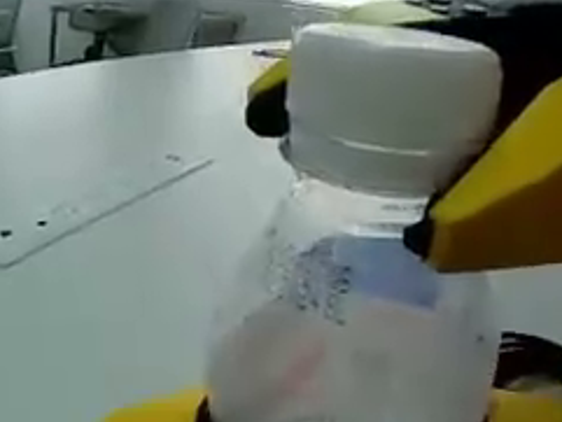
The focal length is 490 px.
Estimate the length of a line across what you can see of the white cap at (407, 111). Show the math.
Actual size ≈ 2.9 cm
Edge pixels: (289, 98), (492, 122)
Apparent size = √((492 − 289)² + (122 − 98)²) = 204 px
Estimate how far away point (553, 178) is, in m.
0.06
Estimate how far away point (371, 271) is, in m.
0.07
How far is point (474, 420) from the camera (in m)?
0.08
